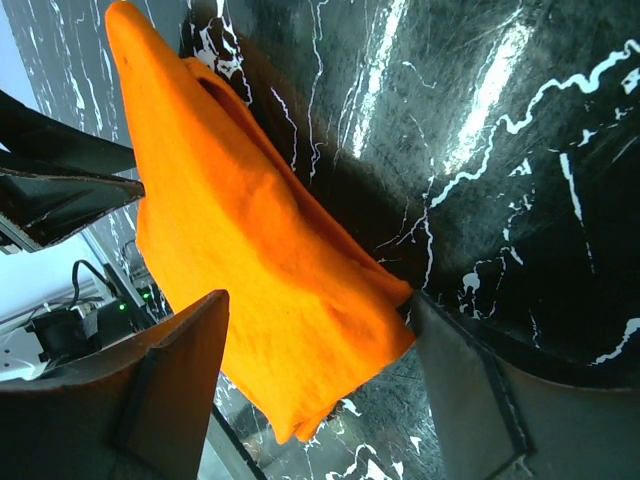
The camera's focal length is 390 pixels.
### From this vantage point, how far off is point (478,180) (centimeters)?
Approximately 11.5 cm.

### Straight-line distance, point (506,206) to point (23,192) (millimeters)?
Roughly 281 mm.

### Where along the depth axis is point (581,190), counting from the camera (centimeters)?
Roughly 9.5 cm.

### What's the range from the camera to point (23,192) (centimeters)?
Close to 24.8 cm.

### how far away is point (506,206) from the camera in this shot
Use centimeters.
Estimated at 11.1 cm.

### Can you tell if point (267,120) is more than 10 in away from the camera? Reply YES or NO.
NO

